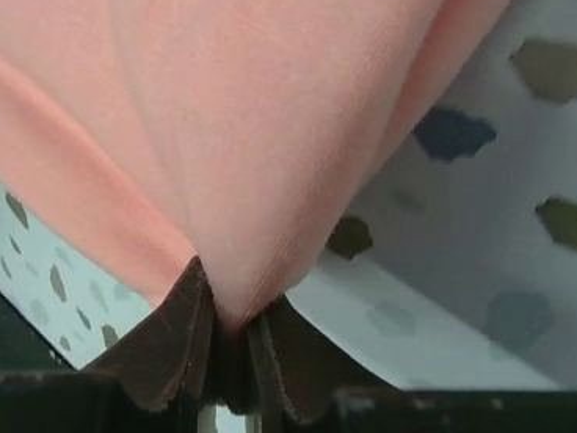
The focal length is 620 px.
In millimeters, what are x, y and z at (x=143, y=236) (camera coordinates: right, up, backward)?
(-40, -5, -168)

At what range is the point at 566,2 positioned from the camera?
0.353 feet

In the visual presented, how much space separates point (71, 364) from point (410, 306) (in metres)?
0.226

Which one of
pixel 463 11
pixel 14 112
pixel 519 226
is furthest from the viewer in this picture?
pixel 14 112

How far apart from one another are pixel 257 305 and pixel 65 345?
237mm

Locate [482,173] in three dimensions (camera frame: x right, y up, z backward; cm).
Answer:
(4.0, 0.9, -13.1)

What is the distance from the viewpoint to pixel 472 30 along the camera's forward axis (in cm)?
11.2

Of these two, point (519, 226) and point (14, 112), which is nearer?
point (519, 226)

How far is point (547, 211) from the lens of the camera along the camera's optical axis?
126mm

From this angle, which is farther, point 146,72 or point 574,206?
point 146,72

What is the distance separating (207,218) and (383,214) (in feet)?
0.159

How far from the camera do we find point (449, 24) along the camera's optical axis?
4.31 inches

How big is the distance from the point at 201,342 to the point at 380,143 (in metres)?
0.058

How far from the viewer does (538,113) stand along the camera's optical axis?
0.389 ft

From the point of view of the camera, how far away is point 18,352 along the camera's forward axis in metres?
0.353

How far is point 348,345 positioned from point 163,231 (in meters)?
0.062

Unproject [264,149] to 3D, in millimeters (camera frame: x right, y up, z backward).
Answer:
(-5, 13, -119)

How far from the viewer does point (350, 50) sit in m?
0.109

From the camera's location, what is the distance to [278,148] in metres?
0.117

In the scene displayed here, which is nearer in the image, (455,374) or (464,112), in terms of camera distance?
(464,112)

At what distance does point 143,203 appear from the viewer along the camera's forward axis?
166mm

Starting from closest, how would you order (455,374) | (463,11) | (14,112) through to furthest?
1. (463,11)
2. (455,374)
3. (14,112)

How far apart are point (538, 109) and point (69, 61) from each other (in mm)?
119
